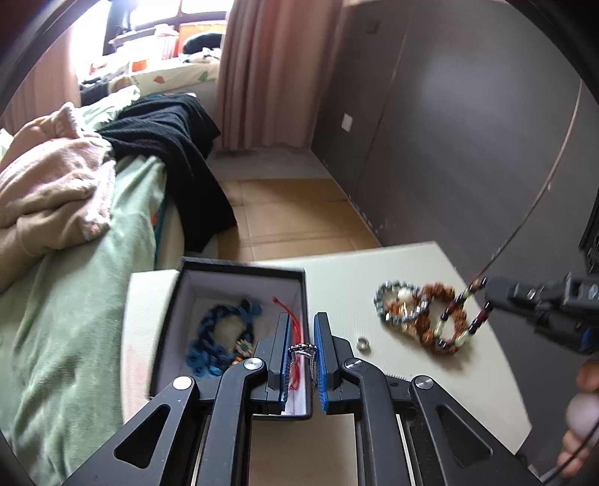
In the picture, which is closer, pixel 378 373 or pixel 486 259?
pixel 378 373

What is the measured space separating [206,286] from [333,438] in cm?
17.2

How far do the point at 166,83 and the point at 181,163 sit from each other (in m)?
1.056

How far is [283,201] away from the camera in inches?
42.68

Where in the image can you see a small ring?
(362, 345)

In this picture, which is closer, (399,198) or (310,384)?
(310,384)

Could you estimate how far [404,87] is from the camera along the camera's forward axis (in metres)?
0.651

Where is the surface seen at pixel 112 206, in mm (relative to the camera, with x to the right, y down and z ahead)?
(-308, -88, 274)

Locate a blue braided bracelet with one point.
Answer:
(217, 336)

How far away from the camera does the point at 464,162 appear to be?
1.721ft

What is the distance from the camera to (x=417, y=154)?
69.7 cm

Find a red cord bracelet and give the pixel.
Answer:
[295, 329]

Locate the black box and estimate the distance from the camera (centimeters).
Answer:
[240,265], 18.1 centimeters

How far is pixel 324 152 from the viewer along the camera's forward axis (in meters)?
1.377

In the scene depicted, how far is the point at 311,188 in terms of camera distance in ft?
3.958

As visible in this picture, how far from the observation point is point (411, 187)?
0.761 meters

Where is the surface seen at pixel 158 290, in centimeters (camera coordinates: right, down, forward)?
(-14.8, 3.2, 20.5)

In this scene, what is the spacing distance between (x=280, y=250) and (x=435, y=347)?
0.717m

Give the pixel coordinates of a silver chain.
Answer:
[301, 350]

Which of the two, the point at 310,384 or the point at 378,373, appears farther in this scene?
the point at 310,384

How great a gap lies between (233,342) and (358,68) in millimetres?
1317

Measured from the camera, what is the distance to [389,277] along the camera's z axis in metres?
0.271
